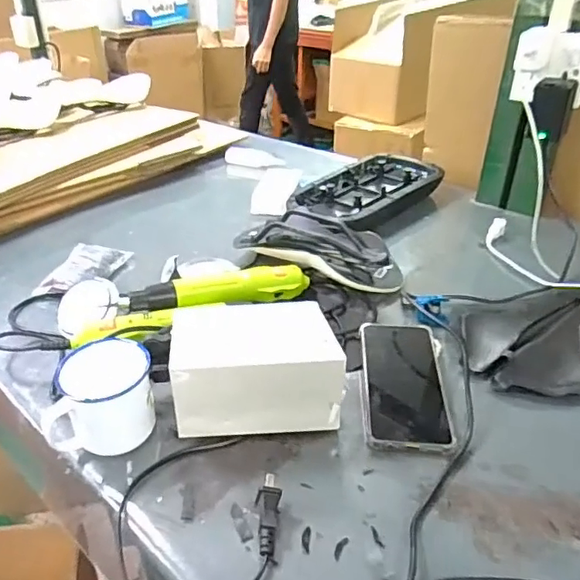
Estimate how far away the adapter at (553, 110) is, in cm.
73.1
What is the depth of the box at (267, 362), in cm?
54.2
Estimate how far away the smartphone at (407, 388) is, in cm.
56.8
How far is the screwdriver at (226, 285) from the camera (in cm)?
68.7
